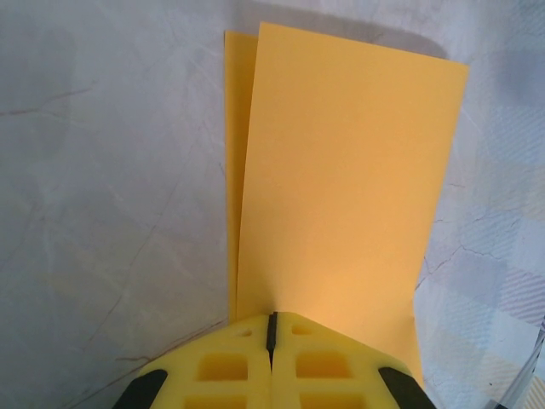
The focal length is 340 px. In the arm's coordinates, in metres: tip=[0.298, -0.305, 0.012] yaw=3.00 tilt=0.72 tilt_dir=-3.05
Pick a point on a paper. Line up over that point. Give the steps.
Paper: pixel (349, 169)
Where the gripper would land: (267, 330)
Offset right in the picture ≈ 0.028 m
Offset up in the picture ≈ 0.042 m
Picture right, in the arm's axes = (cos(yaw), sin(yaw)) = (cos(3.00), sin(3.00)) = (-0.990, 0.141)
Picture up, in the arm's axes = (-sin(yaw), cos(yaw)) = (-0.141, -0.990)
Move = offset right · picture right + offset up · picture up = 0.028 · (-0.990, 0.141) + 0.042 · (-0.141, -0.990) = (-0.034, -0.038) m
New position = tip + move = (0.298, -0.305) + (-0.034, -0.038) = (0.264, -0.343) m
Length of the move = √((-0.034)² + (-0.038)²) = 0.051 m
Lined up to begin with (within 0.02 m)? 0.051 ≥ 0.02, so no
